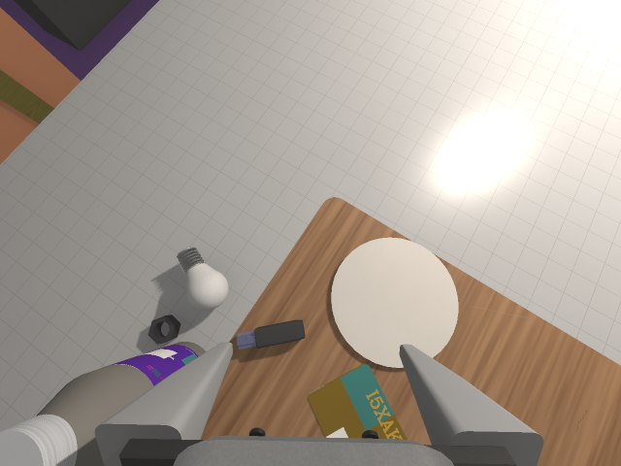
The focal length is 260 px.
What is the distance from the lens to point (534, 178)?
0.801 ft

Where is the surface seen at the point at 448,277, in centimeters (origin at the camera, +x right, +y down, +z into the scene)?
(11.6, 3.7, 22.0)

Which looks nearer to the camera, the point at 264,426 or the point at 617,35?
the point at 264,426

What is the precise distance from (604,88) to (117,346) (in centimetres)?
51.7

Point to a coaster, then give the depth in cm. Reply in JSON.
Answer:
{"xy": [394, 300], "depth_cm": 21.7}

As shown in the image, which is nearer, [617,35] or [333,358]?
[333,358]

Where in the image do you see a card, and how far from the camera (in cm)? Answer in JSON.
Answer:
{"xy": [354, 407], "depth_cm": 20.2}

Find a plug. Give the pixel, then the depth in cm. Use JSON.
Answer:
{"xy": [272, 335], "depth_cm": 20.3}

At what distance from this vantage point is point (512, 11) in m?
0.291

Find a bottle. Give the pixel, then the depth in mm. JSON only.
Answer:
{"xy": [88, 409], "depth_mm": 113}

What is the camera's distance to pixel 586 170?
24.5 cm

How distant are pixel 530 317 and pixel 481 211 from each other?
3.76 inches

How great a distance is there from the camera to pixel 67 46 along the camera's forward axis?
147.4cm

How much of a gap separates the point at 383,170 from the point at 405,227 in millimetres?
58

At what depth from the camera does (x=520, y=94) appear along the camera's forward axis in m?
0.265

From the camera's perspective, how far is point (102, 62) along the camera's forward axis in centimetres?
28.6

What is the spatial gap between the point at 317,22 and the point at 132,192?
26.8 cm

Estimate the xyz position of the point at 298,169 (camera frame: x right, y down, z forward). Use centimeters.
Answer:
(-1.2, -6.1, 25.1)

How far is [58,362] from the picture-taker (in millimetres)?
215

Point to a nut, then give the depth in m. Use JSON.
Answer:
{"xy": [157, 329], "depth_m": 0.215}

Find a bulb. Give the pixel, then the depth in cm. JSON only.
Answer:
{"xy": [202, 282], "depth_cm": 19.7}

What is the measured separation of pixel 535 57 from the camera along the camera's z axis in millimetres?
275

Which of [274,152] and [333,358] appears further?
[274,152]
